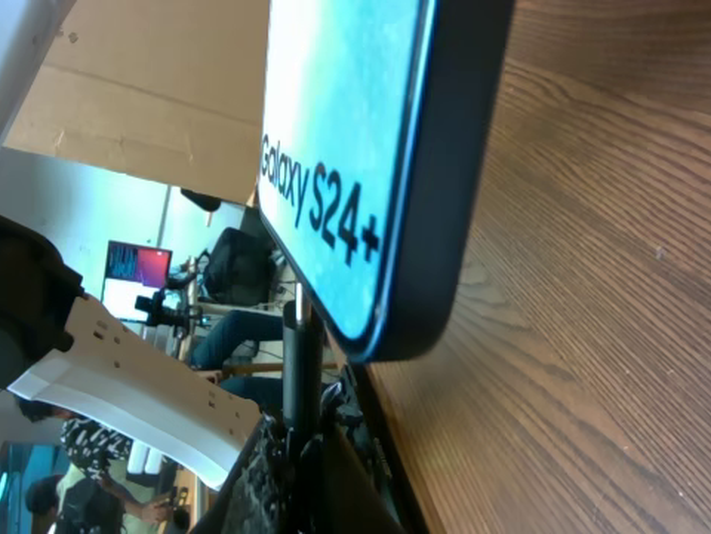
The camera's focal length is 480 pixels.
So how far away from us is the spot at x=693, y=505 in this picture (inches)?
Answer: Around 10 inches
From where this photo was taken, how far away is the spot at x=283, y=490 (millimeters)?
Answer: Around 64 millimeters
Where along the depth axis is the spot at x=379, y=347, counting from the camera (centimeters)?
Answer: Around 5 centimeters
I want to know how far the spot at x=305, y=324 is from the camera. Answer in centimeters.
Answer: Around 8 centimeters
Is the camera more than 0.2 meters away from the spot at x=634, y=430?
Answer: Yes
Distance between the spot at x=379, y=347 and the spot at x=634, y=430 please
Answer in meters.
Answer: Around 0.29 meters
